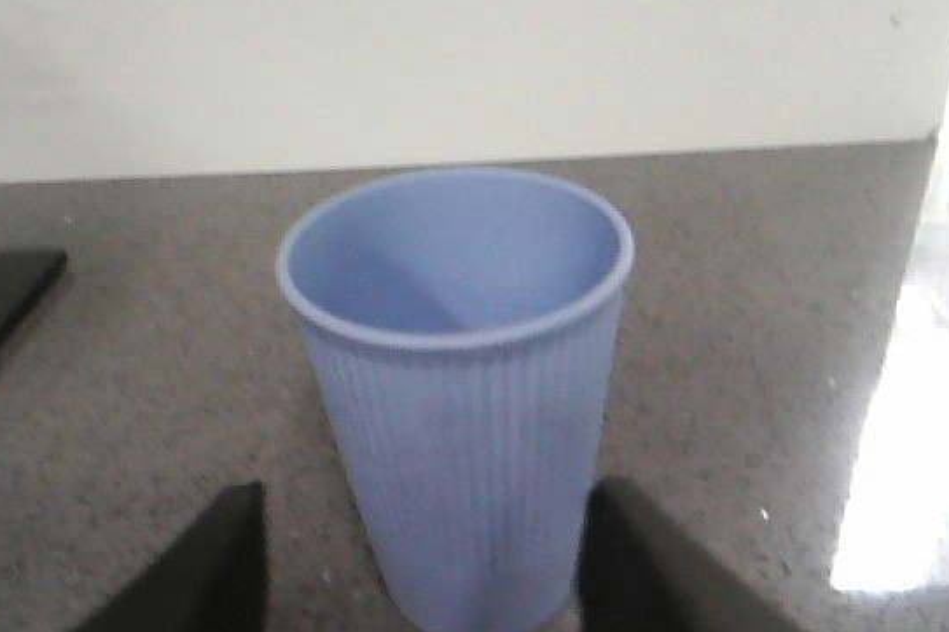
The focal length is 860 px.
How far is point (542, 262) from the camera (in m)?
0.229
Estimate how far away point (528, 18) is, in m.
0.463
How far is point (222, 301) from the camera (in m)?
0.400
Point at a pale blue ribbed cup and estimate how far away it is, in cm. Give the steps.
Location: (453, 294)
Opposite edges: (425, 172), (571, 587)
Size in pixels = √((571 - 425)² + (587 - 172)²) = 440 px
True size ≈ 12.2 cm
Distance = focal length · true size / size in pixels = 860 · 12.2 / 440 = 23.8 cm
